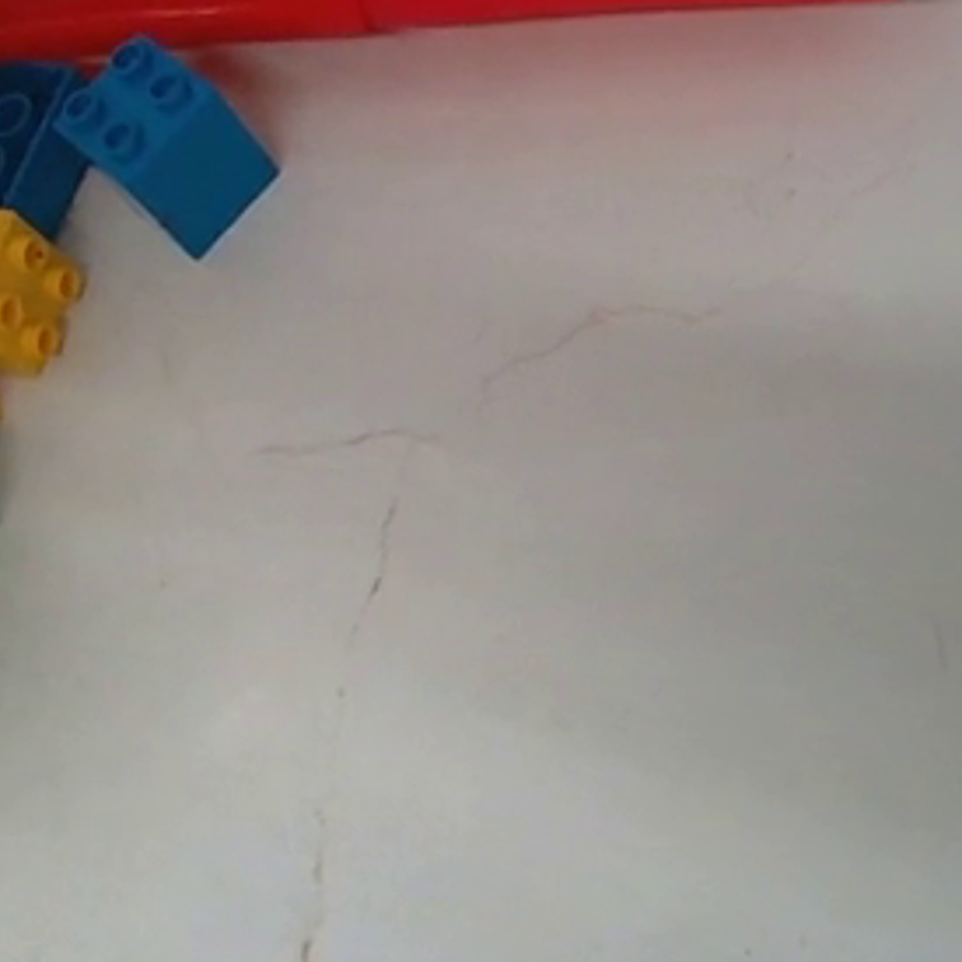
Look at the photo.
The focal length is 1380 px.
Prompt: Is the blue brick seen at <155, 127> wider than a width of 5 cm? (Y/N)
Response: N

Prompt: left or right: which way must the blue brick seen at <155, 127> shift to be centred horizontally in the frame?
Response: right

